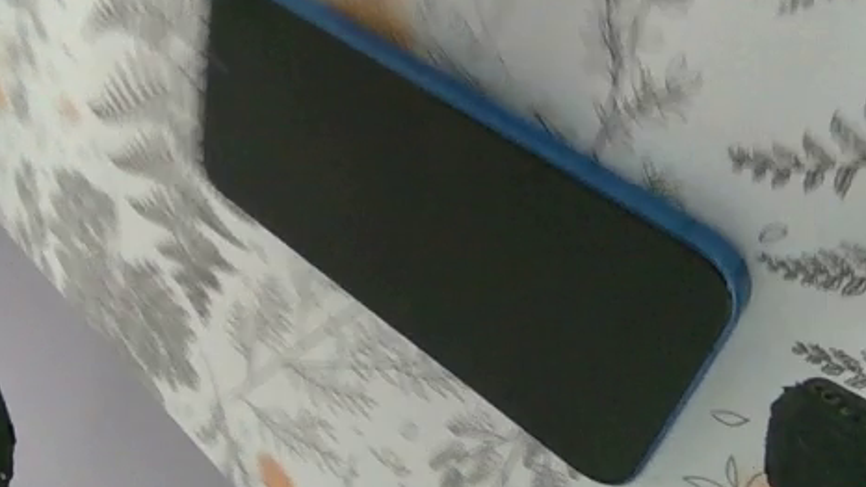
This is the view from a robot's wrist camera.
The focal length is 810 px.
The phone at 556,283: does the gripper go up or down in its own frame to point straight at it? It's down.
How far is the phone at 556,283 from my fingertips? 8.3cm away.
